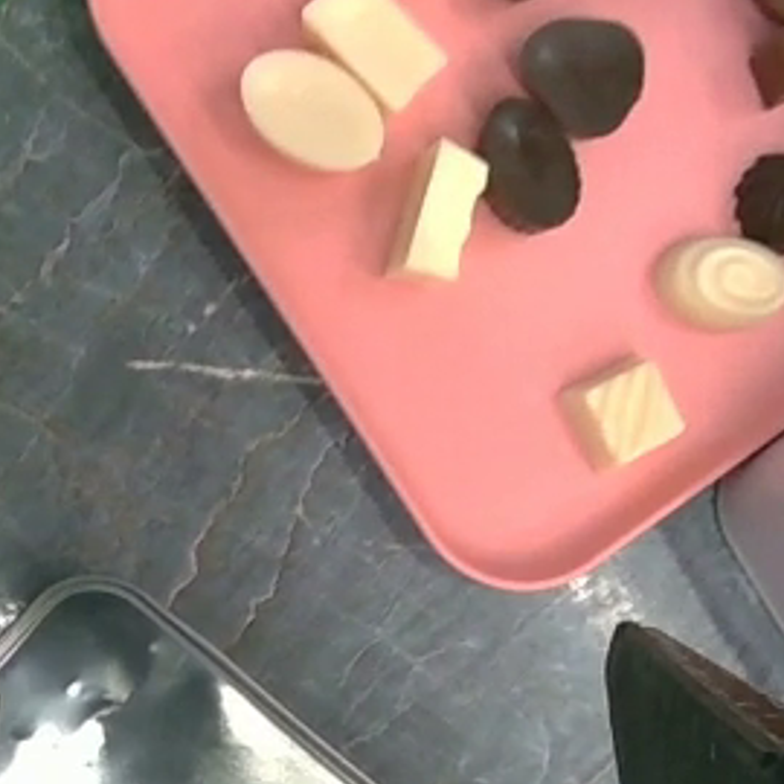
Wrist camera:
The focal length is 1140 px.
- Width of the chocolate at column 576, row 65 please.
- 3.3 cm
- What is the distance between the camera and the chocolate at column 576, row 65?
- 30.3 cm
